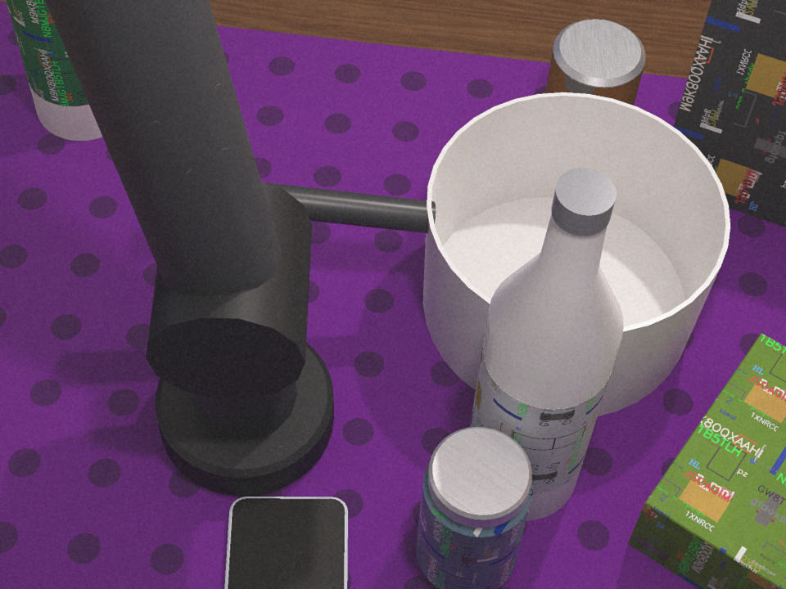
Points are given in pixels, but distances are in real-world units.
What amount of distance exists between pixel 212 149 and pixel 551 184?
42.9 cm

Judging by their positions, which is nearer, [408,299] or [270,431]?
[270,431]

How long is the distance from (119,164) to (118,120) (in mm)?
44

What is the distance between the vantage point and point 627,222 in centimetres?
104.2

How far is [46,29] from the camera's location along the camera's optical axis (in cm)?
97.6

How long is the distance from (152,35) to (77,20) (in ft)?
0.10

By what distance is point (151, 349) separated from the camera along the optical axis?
0.77m

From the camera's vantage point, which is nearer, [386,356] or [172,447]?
[172,447]

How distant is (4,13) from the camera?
1.15 meters

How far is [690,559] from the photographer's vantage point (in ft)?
2.83

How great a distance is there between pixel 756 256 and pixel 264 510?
0.42 meters

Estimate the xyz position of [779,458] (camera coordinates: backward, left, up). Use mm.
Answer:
(-867, -243, -103)

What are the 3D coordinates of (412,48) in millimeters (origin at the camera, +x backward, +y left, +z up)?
(-1141, -16, 204)

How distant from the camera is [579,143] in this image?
3.286ft

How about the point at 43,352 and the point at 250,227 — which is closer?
the point at 250,227

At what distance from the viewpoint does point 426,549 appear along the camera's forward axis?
2.777ft

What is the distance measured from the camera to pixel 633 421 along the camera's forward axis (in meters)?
0.95

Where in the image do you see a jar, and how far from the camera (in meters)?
(473, 510), 0.780 meters
